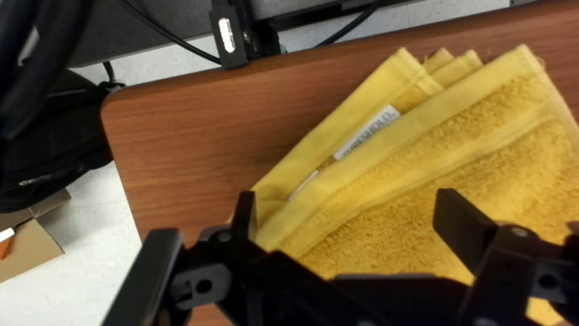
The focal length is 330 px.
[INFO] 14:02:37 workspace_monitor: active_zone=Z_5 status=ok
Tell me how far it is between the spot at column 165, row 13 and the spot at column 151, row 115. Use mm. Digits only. 77
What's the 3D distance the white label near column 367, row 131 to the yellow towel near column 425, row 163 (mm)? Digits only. 34
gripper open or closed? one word Open
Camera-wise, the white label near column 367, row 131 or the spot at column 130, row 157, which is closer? white label near column 367, row 131
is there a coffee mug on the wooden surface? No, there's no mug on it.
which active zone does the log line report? Z_5
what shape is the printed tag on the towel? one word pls Rectangular
